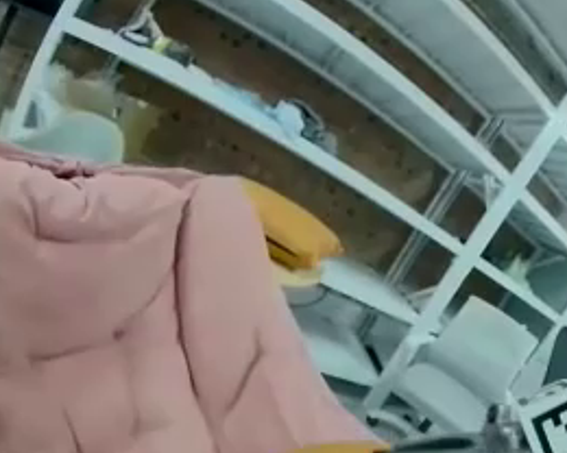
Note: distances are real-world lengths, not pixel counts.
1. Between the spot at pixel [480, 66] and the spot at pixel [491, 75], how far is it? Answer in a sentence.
The straight-line distance between the spot at pixel [491, 75] and the spot at pixel [480, 66] is 0.07 m.
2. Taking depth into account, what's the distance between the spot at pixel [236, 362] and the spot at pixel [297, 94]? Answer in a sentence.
Between the spot at pixel [236, 362] and the spot at pixel [297, 94], the distance is 1.67 m.
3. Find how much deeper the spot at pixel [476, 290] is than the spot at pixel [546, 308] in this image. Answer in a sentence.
The additional distance from the camera to the spot at pixel [476, 290], beyond the spot at pixel [546, 308], is 0.61 m.
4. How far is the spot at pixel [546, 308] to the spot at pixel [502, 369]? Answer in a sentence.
As the crow flies, the spot at pixel [546, 308] to the spot at pixel [502, 369] is 0.67 m.
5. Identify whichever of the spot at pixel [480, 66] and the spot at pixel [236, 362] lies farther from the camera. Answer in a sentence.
Out of the spot at pixel [480, 66] and the spot at pixel [236, 362], the one further from the camera is the spot at pixel [480, 66].
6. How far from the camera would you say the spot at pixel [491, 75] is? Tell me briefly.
The depth of the spot at pixel [491, 75] is 1.47 m.
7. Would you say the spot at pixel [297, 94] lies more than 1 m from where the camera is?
Yes.
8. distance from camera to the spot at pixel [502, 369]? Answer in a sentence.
Measured from the camera, the spot at pixel [502, 369] is 1.29 m away.
